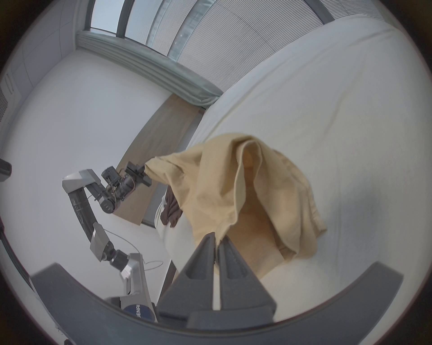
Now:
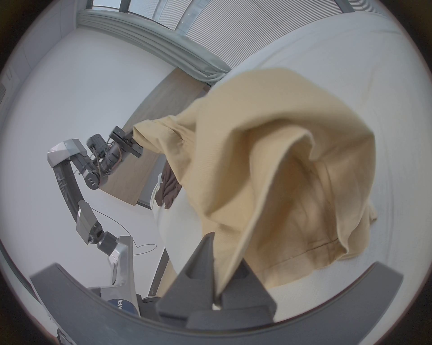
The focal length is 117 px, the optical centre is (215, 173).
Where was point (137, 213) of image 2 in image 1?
[142, 232]
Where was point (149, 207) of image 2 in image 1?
[153, 226]
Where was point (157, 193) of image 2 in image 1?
[162, 213]
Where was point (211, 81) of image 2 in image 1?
[205, 105]
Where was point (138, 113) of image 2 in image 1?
[140, 139]
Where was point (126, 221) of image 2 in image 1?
[132, 240]
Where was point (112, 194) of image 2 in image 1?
[118, 215]
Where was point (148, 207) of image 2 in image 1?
[152, 226]
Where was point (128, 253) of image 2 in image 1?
[140, 268]
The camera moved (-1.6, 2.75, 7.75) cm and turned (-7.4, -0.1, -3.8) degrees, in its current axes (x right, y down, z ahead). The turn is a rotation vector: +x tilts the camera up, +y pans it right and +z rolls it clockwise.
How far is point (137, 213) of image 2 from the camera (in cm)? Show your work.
Match in image 1: (142, 232)
Lens distortion: too large to triangulate
Estimated depth ≈ 85.0 cm
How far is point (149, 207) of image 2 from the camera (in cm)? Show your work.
Match in image 1: (153, 226)
Lens distortion: too large to triangulate
Estimated depth ≈ 87.2 cm
